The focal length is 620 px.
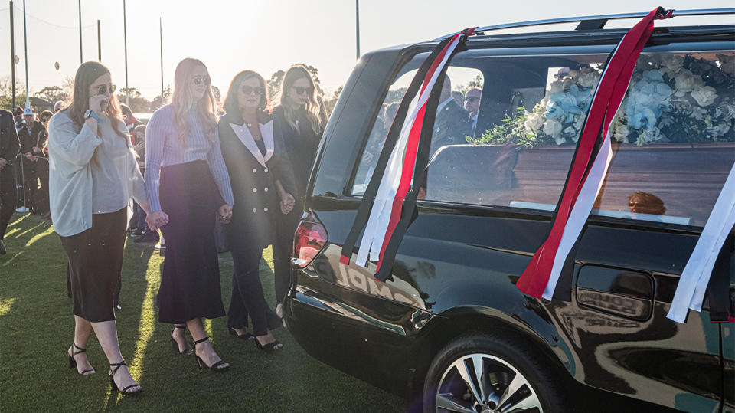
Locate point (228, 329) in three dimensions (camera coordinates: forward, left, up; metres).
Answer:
(4.83, 1.08, -0.96)

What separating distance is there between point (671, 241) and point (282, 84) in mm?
3651

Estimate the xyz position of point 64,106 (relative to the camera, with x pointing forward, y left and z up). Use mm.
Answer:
(3738, 1825, 604)

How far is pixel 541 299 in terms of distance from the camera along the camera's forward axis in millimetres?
2139

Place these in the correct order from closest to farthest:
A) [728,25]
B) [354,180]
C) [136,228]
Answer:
[728,25]
[354,180]
[136,228]

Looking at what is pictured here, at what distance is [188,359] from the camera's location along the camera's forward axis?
4.20 metres

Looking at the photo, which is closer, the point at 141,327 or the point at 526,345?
the point at 526,345

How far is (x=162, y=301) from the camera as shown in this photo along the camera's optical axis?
4035mm

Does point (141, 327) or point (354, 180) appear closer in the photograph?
point (354, 180)

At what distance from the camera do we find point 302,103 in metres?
5.00

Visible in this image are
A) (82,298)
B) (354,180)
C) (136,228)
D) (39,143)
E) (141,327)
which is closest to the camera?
(354,180)

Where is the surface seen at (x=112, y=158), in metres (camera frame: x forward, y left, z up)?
(3.75, 1.54, 0.29)

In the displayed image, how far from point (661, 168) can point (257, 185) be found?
2.92m

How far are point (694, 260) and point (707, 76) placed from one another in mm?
810

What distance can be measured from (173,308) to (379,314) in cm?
192

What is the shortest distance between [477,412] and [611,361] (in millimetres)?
653

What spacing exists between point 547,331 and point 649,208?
0.54 metres

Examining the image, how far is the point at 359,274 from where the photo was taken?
2.70 m

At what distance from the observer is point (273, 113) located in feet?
16.3

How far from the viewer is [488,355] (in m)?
2.36

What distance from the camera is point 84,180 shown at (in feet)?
11.8

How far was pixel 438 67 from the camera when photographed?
271 centimetres
